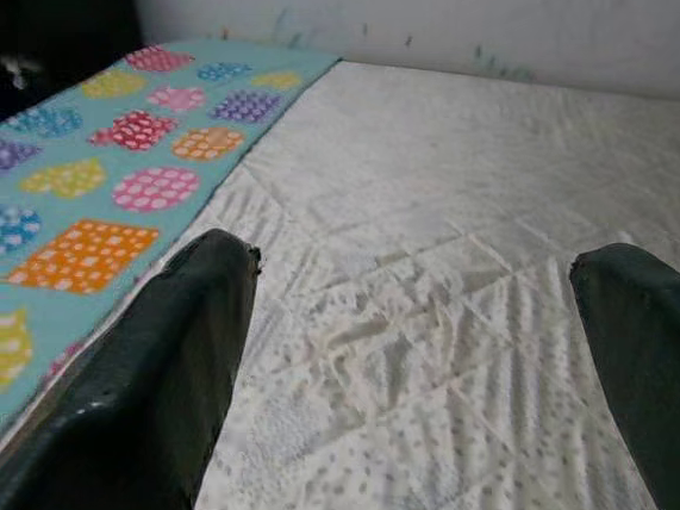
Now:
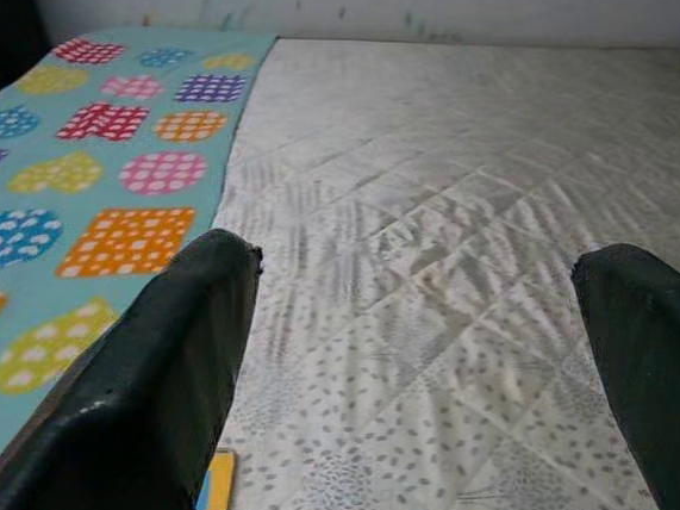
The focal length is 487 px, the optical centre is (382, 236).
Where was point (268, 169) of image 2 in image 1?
[252, 200]
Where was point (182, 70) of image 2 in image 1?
[231, 86]
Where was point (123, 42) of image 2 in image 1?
[194, 53]
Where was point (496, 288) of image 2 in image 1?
[412, 388]
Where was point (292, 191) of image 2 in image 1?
[261, 228]
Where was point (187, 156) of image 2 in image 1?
[186, 175]
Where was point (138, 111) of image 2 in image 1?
[169, 123]
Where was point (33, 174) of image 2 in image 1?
[47, 175]
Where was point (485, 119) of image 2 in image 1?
[512, 174]
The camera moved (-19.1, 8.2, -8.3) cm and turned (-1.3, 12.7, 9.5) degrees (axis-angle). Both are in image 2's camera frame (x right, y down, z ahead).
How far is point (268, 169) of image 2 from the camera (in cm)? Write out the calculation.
In image 1: (252, 200)
Lens distortion: small
Without the rotation = (252, 200) rotated by (1.3, -12.7, -9.5) degrees = (121, 219)
Parallax in x = 121 - 268 = -147 px
Pixels from centre = 121 - 382 = -261 px
Depth = (focal length * move right - pixels from centre * move ahead) / parallax = (487 * (-19.1) - (-261) * (-8.3)) / (-147) = (-9301.7 - 2166.3) / (-147) = -11468 / (-147) = 78.0 cm
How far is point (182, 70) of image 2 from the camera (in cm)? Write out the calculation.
In image 1: (231, 86)
Lens distortion: small
Without the rotation = (231, 86) rotated by (1.3, -12.7, -9.5) degrees = (73, 97)
Parallax in x = 73 - 182 = -109 px
Pixels from centre = 73 - 382 = -309 px
Depth = (focal length * move right - pixels from centre * move ahead) / parallax = (487 * (-19.1) - (-309) * (-8.3)) / (-109) = (-9301.7 - 2564.7) / (-109) = -11866.4 / (-109) = 108.9 cm
